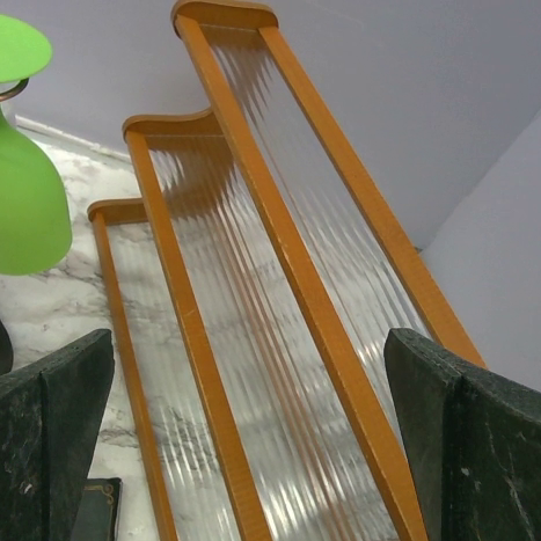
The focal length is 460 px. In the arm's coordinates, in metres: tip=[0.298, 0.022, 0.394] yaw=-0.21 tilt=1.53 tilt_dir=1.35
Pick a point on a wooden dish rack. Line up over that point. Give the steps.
Wooden dish rack: at (290, 263)
Where the gripper would land: (159, 524)
Offset right in the picture ≈ 0.045 m
Offset up in the picture ≈ 0.107 m
Picture right, in the arm's axes = (cos(yaw), sin(yaw)) = (cos(-0.21), sin(-0.21)) = (0.978, -0.208)
Picture up, in the arm's axes = (-sin(yaw), cos(yaw)) = (0.208, 0.978)
Move = offset right × picture right + offset up × picture up = 0.045 × (0.978, -0.208) + 0.107 × (0.208, 0.978) = (0.066, 0.095) m
Target = tip + move = (0.298, 0.022) + (0.066, 0.095) = (0.364, 0.117) m
Length of the move = √(0.066² + 0.095²) = 0.116 m
Already lined up (within 0.02 m)? 0.116 ≥ 0.02, so no
